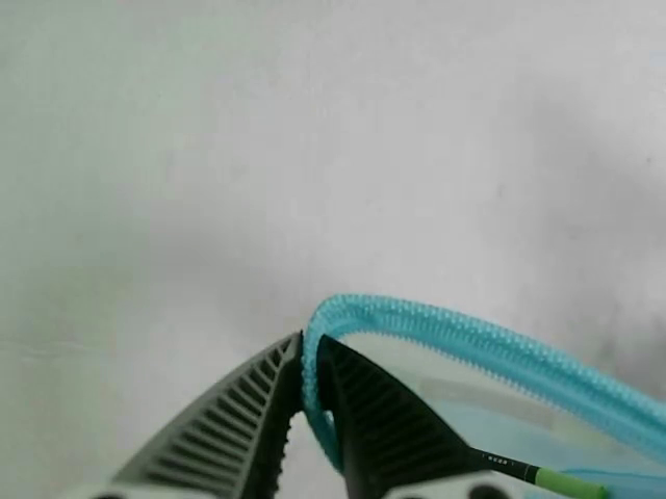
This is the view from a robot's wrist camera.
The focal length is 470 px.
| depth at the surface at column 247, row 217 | 291 millimeters. |
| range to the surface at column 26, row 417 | 289 millimeters. |
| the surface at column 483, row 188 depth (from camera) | 284 millimeters. |
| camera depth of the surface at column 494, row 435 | 247 millimeters. |
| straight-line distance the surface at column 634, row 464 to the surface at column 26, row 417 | 348 millimeters. |
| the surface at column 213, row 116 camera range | 300 millimeters. |
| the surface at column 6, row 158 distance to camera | 309 millimeters. |
